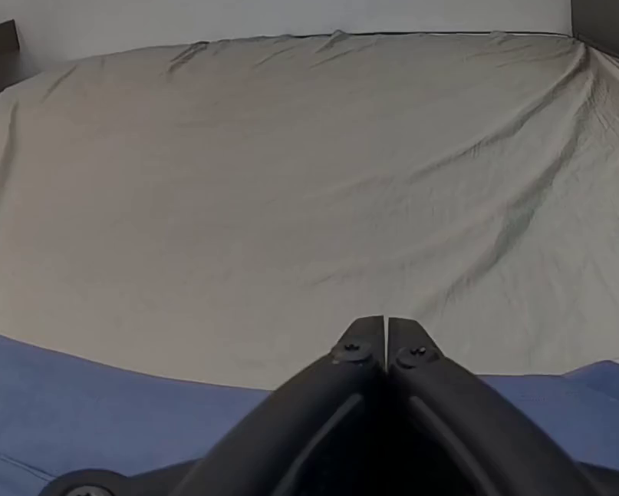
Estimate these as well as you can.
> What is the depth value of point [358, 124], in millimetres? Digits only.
662
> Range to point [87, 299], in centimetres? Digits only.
40.2
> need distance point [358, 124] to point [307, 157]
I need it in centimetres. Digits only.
12.6
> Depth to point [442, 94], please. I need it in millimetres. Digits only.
738
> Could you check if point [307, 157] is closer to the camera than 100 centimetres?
yes
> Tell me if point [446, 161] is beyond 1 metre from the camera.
no
